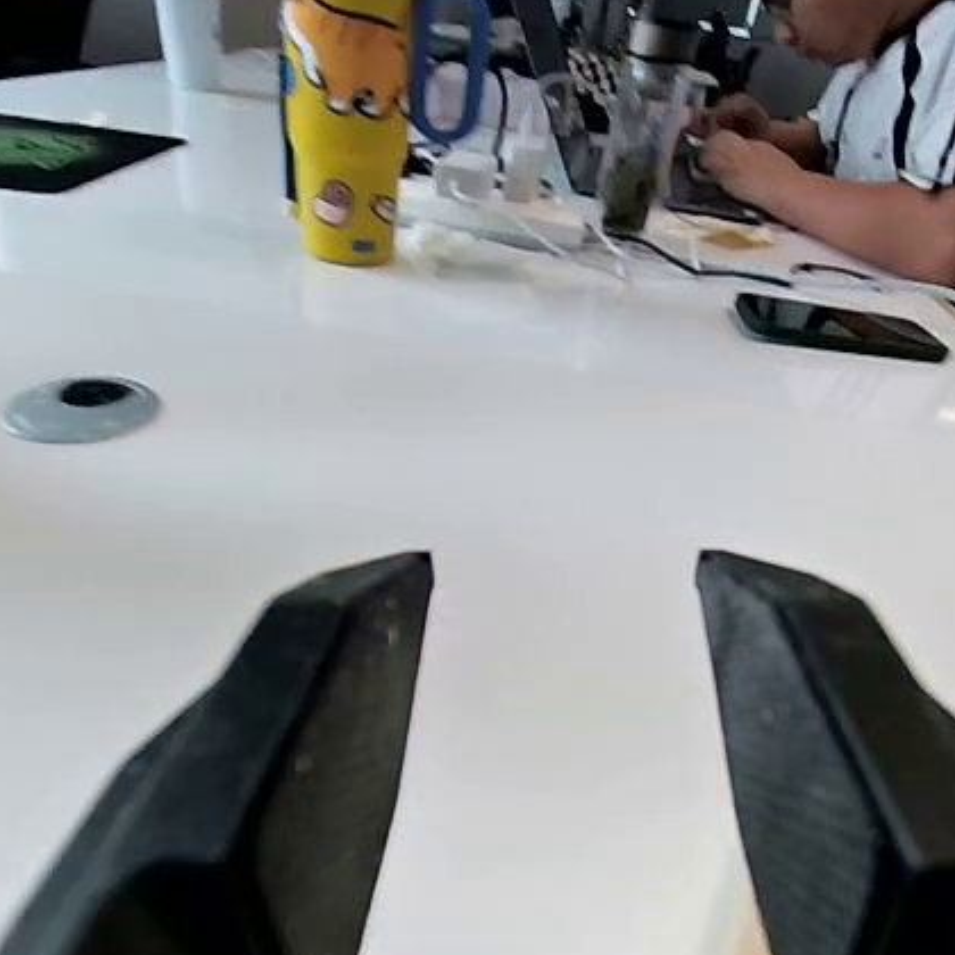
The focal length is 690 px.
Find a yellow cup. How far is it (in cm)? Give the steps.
Pixel: (355, 78)
Edges: (285, 118), (476, 118)
Size in pixels = 476 − 285 = 191 px
True size ≈ 13.4 cm
Depth = focal length × true size / size in pixels = 690 × 13.4 / 191 = 48.4 cm
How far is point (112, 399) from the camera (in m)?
0.311
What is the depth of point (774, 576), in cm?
8.3
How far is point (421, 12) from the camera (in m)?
0.464
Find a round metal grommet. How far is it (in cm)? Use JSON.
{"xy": [92, 408], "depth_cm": 30.3}
